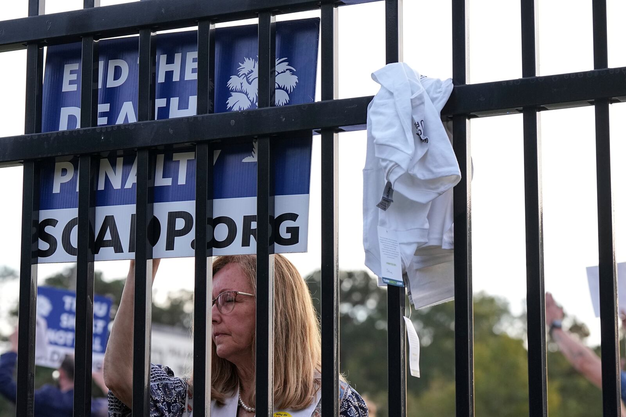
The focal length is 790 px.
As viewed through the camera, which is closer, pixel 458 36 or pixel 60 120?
pixel 458 36

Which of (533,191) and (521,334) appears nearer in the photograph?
(533,191)

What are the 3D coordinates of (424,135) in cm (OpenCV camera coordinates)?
(26, -17, 182)

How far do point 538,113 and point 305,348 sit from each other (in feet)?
3.79

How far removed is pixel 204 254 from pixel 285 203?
247mm

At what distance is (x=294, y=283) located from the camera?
2625 mm

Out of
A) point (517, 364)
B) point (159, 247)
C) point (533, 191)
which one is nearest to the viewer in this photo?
point (533, 191)

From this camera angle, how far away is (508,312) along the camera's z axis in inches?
1467

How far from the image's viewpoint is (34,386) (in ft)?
7.08

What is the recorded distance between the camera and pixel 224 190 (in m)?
2.10

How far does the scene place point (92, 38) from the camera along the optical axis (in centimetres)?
224

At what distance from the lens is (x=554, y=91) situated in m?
1.79

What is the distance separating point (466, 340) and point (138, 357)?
856 millimetres

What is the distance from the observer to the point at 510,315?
1460 inches

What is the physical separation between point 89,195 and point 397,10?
3.16 ft

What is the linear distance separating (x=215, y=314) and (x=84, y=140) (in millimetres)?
740

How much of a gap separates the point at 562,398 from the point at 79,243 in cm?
3111

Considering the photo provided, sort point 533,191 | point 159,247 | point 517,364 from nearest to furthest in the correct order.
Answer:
1. point 533,191
2. point 159,247
3. point 517,364

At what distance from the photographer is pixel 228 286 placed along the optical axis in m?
2.61

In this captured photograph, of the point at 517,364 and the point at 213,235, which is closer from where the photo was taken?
the point at 213,235

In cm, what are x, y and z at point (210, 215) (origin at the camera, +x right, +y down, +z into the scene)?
(-27, 2, 207)

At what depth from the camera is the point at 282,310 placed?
101 inches

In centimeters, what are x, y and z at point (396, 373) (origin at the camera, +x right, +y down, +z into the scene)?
(19, 39, 185)
